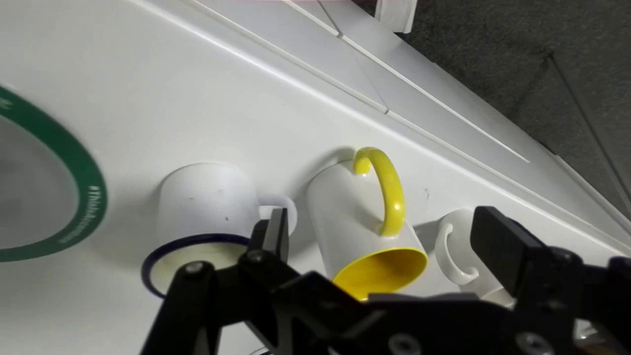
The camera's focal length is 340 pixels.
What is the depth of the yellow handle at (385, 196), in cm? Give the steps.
Physical span ≈ 7.1 cm
Edge pixels: (365, 147), (399, 231)
Apparent span = √((399 − 365)² + (231 − 147)²) = 91 px
Distance = focal length × physical span ÷ apparent span = 340 × 7.1 ÷ 91 = 26.5 cm
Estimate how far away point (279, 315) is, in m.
0.094
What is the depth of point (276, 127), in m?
0.261
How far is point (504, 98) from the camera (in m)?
1.509
